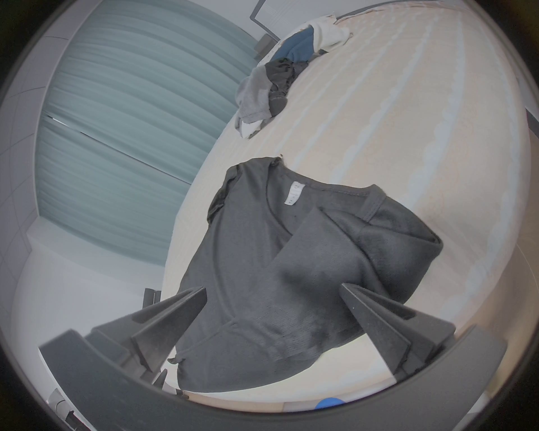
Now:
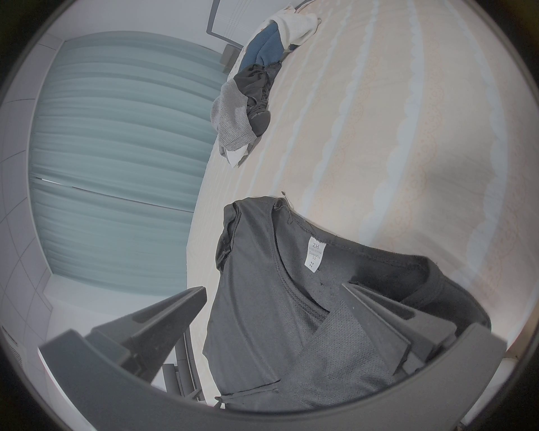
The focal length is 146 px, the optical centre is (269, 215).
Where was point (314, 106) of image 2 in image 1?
[322, 98]
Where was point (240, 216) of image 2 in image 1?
[241, 175]
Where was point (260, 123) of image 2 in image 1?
[276, 106]
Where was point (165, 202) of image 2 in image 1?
[167, 167]
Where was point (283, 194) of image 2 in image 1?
[281, 156]
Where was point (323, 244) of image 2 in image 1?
[302, 185]
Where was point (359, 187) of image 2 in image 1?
[336, 149]
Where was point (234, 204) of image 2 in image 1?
[237, 166]
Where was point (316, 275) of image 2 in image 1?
[292, 208]
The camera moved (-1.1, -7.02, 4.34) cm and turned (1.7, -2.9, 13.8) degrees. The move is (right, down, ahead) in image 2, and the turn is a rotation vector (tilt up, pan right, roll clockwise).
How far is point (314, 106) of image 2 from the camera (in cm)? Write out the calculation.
Match in image 1: (322, 98)
Lens distortion: too large to triangulate
Depth by eye ≈ 17.8 cm
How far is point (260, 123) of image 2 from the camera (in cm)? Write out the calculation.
Match in image 1: (276, 106)
Lens distortion: too large to triangulate
Depth by eye ≈ 28.6 cm
